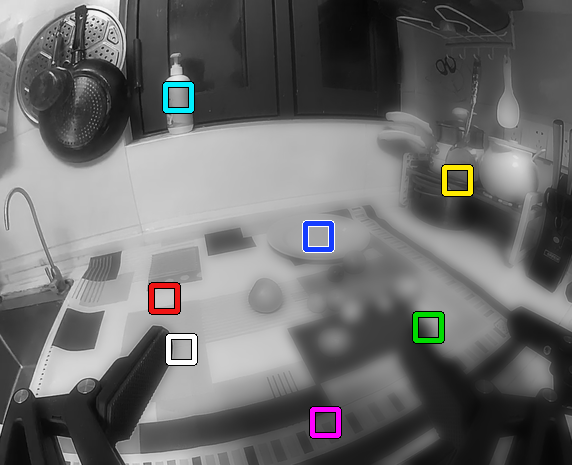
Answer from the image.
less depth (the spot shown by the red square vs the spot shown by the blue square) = the spot shown by the red square
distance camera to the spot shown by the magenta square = 23 cm
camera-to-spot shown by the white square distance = 32 cm
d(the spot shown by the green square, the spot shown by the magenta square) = 21 cm
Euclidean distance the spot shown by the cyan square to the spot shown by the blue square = 44 cm
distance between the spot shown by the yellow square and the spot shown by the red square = 69 cm
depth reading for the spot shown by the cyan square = 51 cm
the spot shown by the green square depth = 34 cm
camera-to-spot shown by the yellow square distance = 57 cm
